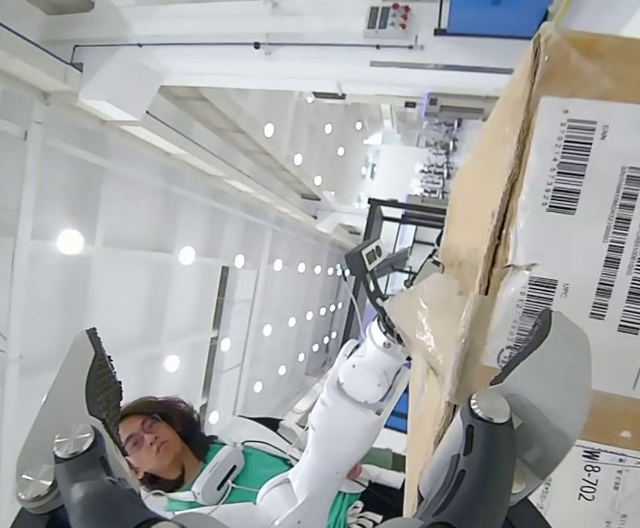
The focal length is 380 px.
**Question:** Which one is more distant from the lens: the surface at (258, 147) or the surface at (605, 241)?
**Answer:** The surface at (258, 147).

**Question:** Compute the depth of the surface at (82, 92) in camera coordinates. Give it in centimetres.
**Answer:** Around 342.2 centimeters.

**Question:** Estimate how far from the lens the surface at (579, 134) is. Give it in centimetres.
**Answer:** Around 14.5 centimeters.

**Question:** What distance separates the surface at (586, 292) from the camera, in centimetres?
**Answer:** Around 14.8 centimeters.

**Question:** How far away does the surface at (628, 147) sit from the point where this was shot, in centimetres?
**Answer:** Around 14.1 centimeters.

